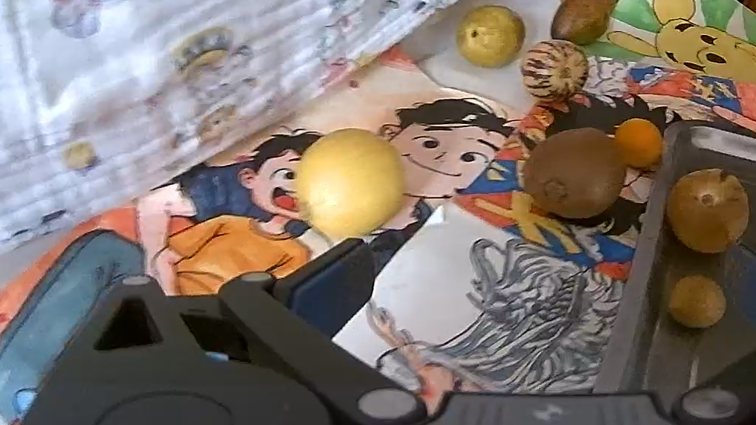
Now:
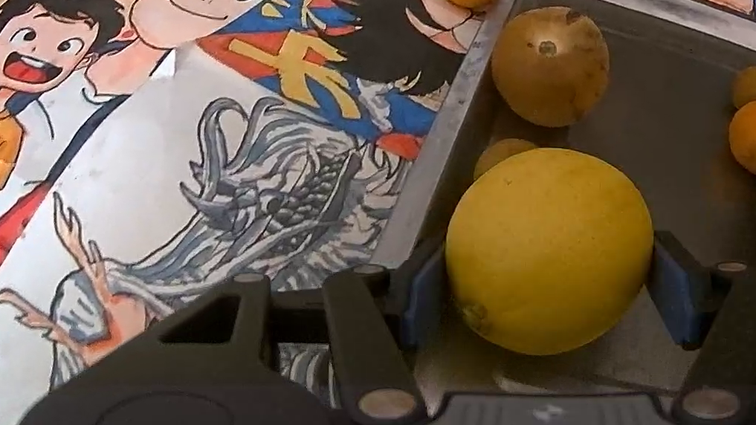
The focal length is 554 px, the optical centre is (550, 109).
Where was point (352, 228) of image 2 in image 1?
[588, 322]
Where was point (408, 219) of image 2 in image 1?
[628, 319]
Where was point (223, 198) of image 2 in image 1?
[500, 304]
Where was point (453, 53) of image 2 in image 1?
[633, 203]
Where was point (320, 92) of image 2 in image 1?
[548, 236]
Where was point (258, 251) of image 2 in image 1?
[529, 337]
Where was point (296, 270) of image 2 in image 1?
[555, 349]
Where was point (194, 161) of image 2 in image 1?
[475, 280]
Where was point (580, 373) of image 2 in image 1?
hidden
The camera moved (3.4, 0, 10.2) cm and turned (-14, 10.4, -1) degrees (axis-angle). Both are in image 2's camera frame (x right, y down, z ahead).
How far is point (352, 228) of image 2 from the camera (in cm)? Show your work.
In image 1: (588, 322)
Lens distortion: too large to triangulate
Depth by eye ≈ 17.1 cm
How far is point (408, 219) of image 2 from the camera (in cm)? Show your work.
In image 1: (628, 319)
Lens distortion: too large to triangulate
Depth by eye ≈ 16.8 cm
